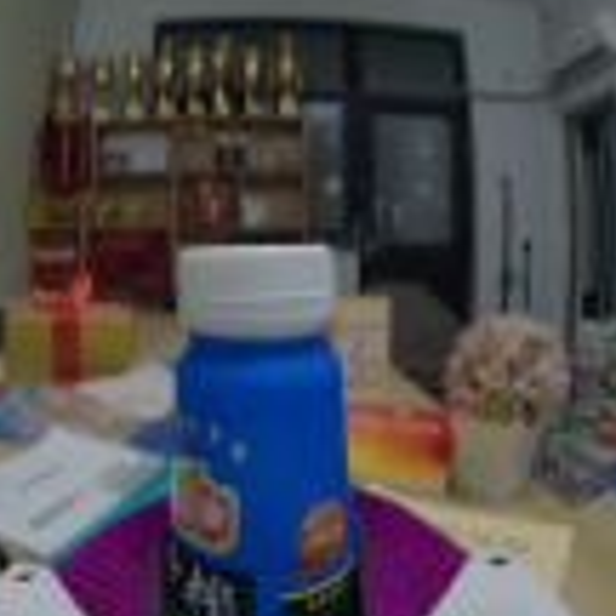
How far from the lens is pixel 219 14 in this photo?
317.1cm

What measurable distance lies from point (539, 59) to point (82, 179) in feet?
12.077

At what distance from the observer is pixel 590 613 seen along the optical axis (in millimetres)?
230

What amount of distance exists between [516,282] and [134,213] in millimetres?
2824

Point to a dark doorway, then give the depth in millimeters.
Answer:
(390, 202), 3522 millimeters

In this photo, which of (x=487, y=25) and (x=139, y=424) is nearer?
(x=139, y=424)

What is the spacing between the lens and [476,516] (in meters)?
0.354

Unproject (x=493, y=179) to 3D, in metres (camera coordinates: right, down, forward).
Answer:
(1.426, -0.958, 3.526)

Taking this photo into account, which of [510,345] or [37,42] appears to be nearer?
[510,345]

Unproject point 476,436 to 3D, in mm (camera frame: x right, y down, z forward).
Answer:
(151, 114, 416)

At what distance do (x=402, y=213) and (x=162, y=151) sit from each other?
1739 millimetres

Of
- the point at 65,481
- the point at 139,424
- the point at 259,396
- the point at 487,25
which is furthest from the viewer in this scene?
the point at 487,25

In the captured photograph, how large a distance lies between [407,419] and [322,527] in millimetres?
495

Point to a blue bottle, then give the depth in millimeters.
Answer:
(265, 476), 94 millimeters

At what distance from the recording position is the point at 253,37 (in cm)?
324.3

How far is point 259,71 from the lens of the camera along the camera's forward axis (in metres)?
3.053

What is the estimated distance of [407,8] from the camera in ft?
10.856

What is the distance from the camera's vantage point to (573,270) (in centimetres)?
355.0

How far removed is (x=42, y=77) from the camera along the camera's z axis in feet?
9.198
